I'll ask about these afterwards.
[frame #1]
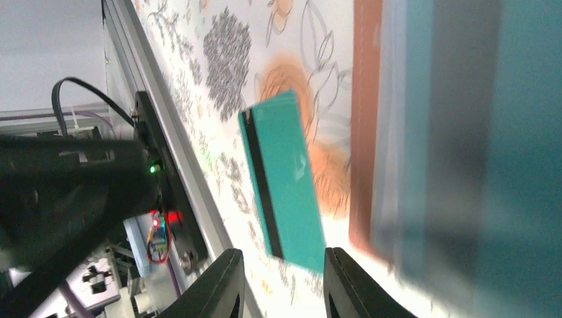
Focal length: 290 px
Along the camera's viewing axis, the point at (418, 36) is 66 mm out.
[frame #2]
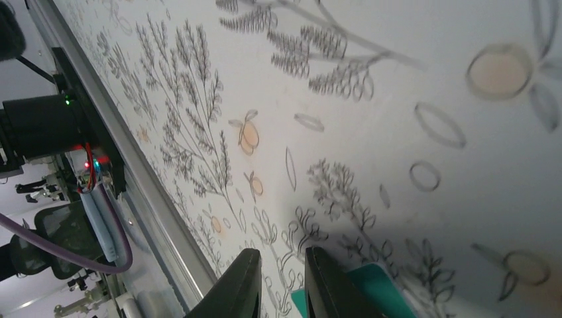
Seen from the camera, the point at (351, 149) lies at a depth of 71 mm.
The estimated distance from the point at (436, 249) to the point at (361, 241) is 20 mm.
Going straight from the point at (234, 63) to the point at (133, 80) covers 121 mm.
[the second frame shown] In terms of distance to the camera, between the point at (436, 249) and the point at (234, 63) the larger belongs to the point at (234, 63).
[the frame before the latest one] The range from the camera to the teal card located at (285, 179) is 141 mm.
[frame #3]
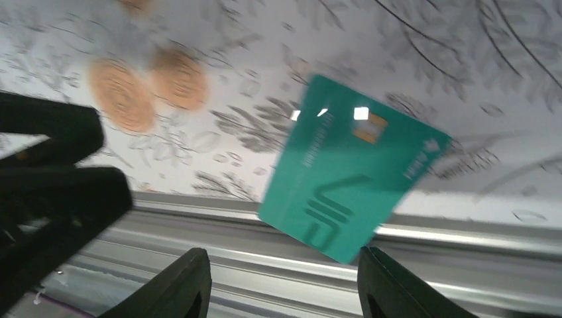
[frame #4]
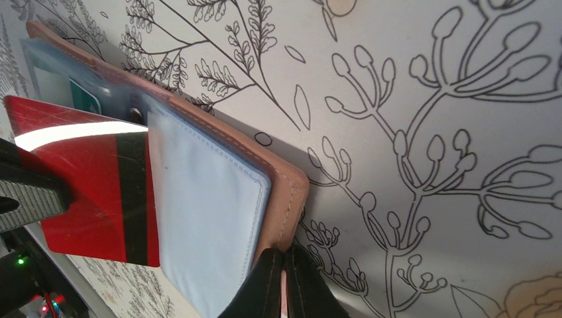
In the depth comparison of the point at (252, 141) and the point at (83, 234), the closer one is the point at (252, 141).
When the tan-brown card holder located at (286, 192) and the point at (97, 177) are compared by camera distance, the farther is the point at (97, 177).
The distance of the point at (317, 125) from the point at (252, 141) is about 23 mm.
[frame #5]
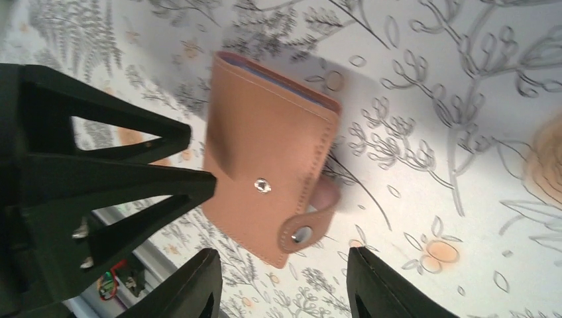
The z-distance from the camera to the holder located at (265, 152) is 139 mm.
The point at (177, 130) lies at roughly 167 mm from the camera.
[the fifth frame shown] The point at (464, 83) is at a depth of 103 mm.
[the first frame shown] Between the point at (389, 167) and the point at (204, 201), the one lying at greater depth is the point at (204, 201).
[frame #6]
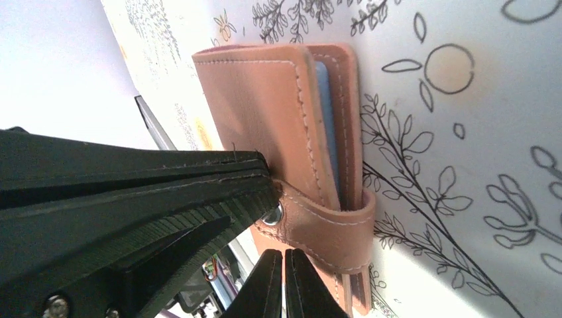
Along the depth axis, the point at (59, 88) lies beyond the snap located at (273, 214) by 383 mm.
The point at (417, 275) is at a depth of 82 mm.
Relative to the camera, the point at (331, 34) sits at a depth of 71 mm.
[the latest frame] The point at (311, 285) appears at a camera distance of 66 mm.
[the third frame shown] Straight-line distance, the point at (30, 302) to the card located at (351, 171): 512 mm.
